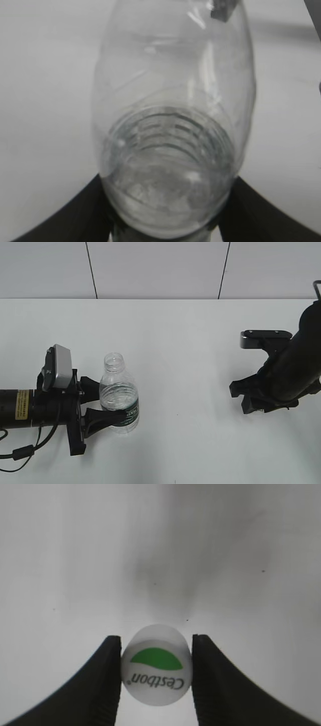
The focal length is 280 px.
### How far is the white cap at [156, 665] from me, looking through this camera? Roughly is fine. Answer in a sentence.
It's about 11 centimeters away.

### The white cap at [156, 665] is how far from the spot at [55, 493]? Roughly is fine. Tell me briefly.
Approximately 11 centimeters.

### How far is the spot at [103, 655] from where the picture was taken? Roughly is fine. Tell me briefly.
Approximately 10 centimeters.

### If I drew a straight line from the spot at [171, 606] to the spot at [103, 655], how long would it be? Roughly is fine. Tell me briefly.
Estimated: 7 centimeters.

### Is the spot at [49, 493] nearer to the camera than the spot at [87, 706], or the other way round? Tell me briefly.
The spot at [87, 706], I think.

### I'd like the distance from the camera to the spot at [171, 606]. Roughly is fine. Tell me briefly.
Close to 16 centimeters.

